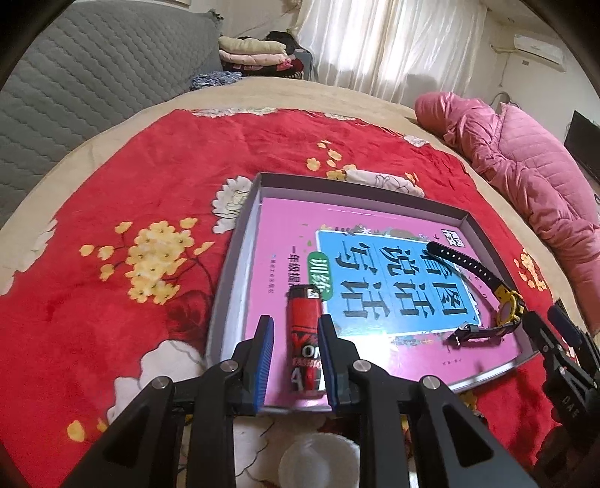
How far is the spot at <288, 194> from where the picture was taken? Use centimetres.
Around 25.6 cm
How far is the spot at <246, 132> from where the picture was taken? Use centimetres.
Around 38.1 cm
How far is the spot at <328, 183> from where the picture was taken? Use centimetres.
Around 25.2 cm
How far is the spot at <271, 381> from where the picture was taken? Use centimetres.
Around 13.0 cm
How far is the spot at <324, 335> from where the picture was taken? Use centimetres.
Around 10.0 cm
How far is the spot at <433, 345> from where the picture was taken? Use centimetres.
Around 15.8 cm
